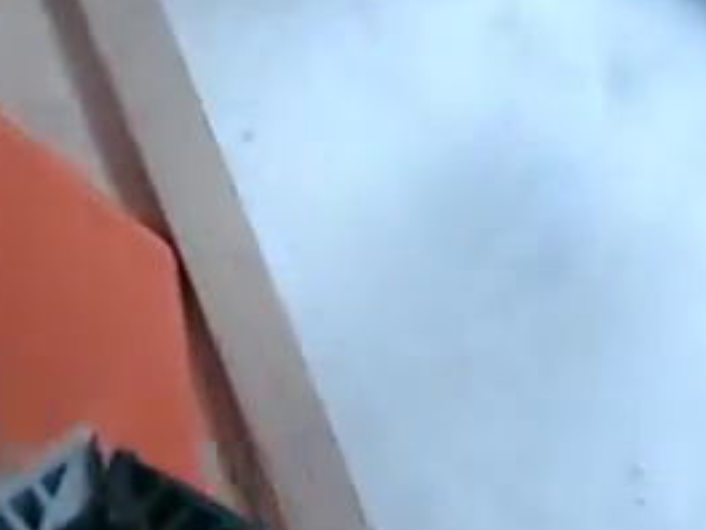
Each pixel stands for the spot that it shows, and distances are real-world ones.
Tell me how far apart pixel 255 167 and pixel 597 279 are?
1.94 inches

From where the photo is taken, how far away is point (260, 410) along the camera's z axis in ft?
0.51

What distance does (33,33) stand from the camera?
0.510 ft

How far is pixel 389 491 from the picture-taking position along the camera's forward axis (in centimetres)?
16.3

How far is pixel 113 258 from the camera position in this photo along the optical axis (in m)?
0.15

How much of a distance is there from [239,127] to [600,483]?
0.224 feet

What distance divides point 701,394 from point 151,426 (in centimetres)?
7.6

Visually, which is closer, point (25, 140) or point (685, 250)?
point (25, 140)

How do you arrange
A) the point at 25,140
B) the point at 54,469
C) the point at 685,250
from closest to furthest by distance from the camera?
the point at 54,469 → the point at 25,140 → the point at 685,250

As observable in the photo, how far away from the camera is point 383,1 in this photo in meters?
0.17

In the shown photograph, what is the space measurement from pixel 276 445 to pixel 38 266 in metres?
0.04

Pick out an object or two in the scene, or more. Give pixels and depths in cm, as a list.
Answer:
- wooden tray (121,1): 15.5 cm

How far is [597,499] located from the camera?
169 millimetres

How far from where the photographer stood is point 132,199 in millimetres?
155

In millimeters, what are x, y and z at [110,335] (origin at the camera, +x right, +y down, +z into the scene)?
(-30, 9, 150)

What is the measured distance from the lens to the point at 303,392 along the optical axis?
158 mm

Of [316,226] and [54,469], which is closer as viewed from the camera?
[54,469]

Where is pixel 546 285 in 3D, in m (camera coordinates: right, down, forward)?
(0.026, 0.003, 0.170)
